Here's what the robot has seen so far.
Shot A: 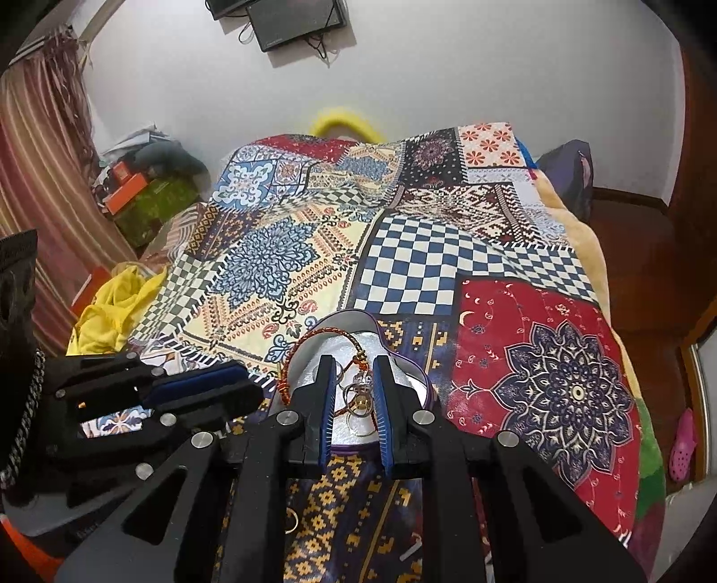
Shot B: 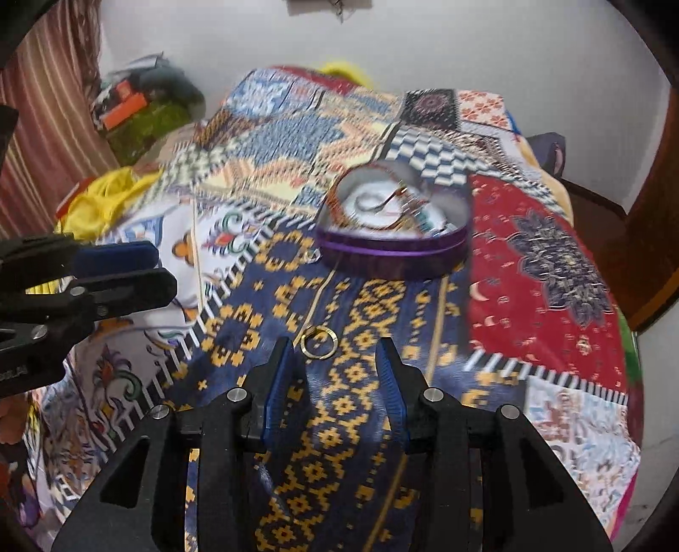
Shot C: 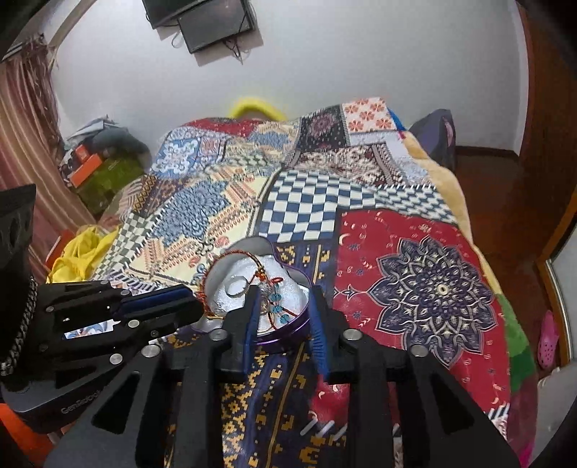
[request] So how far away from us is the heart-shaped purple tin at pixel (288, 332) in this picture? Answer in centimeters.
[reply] 13.7
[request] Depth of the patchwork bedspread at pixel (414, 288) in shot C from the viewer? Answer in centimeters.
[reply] 14.9
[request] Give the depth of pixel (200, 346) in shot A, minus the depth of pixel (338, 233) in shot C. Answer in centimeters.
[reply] 3.4
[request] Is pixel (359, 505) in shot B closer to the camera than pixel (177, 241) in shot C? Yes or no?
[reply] yes
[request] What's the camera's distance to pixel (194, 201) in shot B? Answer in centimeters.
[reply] 22.2
